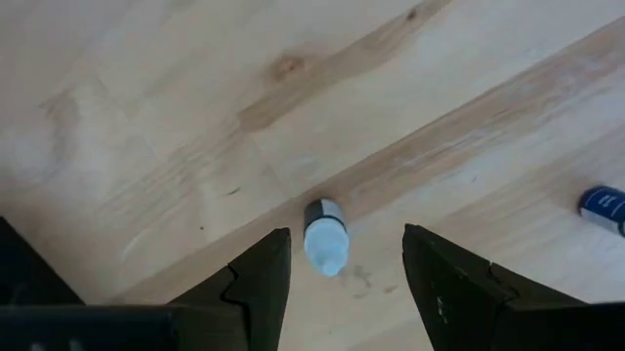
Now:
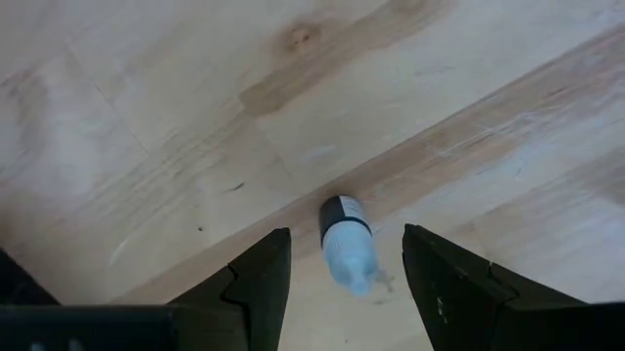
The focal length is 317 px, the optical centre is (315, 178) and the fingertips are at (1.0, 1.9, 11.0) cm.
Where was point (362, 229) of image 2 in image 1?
[338, 227]
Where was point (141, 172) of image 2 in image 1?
[152, 178]
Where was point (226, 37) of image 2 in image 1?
[225, 67]
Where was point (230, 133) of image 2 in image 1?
[228, 145]
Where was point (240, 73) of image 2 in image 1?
[237, 96]
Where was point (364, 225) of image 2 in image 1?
[340, 223]
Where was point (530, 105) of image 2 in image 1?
[480, 124]
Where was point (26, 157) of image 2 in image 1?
[57, 165]
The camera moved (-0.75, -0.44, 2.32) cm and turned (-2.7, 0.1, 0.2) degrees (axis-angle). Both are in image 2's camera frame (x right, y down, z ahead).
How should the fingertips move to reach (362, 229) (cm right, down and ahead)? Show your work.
Same point in image 1: (338, 227)
Lens distortion: small
Corrected for the turn = (338, 227) rotated by (2.7, -0.1, -0.2) degrees = (337, 212)
Shift in x = 337 - 362 = -25 px
Pixels from centre = 337 - 315 = 22 px
Depth = (focal length * move right - pixels from centre * move ahead) / shift = (317 * (-0.75) - 22 * 2.32) / (-25) = (-237.75 - 51.04) / (-25) = -288.79 / (-25) = 11.6 cm
Right of the camera = (x - centre x) * depth / focal length = (362 - 315) * 11.6 / 317 = 1.7 cm
Down from the camera = (y - centre y) * depth / focal length = (229 - 178) * 11.6 / 317 = 1.9 cm
Offset = (right, down, depth) - fingertips = (1.7, 1.9, 11.6) - (1.0, 1.9, 11.0) = (0.7, 0.0, 0.6) cm
Would the fingertips close on that exact spot? maybe
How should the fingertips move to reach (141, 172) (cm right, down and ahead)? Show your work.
Same point in image 1: (152, 178)
Lens distortion: small, but the parallax is too slight for a reliable depth
Depth by eye: about 13.1 cm
Right of the camera = (x - centre x) * depth / focal length = (141 - 315) * 13.1 / 317 = -7.2 cm
Down from the camera = (y - centre y) * depth / focal length = (172 - 178) * 13.1 / 317 = -0.2 cm
Offset = (right, down, depth) - fingertips = (-7.2, -0.2, 13.1) - (1.0, 1.9, 11.0) = (-8.2, -2.1, 2.1) cm
Would the fingertips close on that exact spot? no
